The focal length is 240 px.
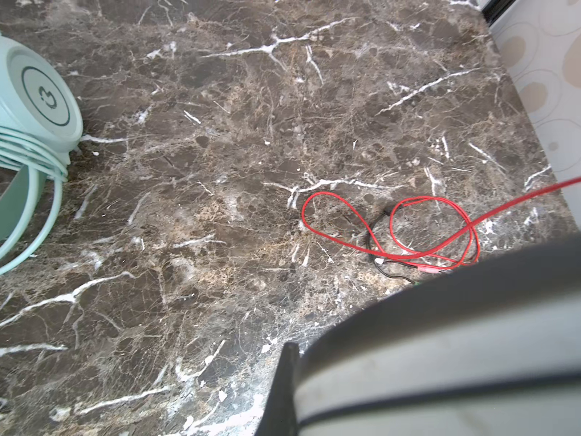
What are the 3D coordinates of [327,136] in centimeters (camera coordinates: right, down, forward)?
(5.8, -11.6, 37.1)

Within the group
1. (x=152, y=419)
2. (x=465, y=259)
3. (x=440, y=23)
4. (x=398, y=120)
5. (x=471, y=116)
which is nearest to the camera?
(x=152, y=419)

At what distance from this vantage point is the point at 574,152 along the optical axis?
0.462m

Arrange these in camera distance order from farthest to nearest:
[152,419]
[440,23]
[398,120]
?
1. [440,23]
2. [398,120]
3. [152,419]

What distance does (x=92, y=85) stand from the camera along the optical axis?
1.067 ft

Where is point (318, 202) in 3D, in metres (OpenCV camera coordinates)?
(0.041, -0.021, 0.346)

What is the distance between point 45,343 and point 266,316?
22.1 cm

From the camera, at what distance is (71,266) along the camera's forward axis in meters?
0.280

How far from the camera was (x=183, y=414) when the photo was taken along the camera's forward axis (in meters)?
0.269

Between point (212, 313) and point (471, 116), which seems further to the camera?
point (471, 116)

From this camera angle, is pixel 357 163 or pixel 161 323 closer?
pixel 161 323

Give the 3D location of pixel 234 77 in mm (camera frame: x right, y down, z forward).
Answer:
(-80, -193, 364)

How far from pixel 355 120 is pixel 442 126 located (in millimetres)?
169

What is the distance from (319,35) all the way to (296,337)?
1.446 ft

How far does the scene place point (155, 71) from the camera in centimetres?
34.4

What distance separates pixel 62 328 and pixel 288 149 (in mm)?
318

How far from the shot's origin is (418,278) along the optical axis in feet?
1.143

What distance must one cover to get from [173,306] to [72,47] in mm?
336

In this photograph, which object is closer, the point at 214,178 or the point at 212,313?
the point at 212,313

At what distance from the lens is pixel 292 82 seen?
0.380 metres

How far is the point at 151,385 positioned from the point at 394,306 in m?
0.307

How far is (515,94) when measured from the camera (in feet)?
1.544

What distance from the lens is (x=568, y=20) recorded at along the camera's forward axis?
43.4 centimetres
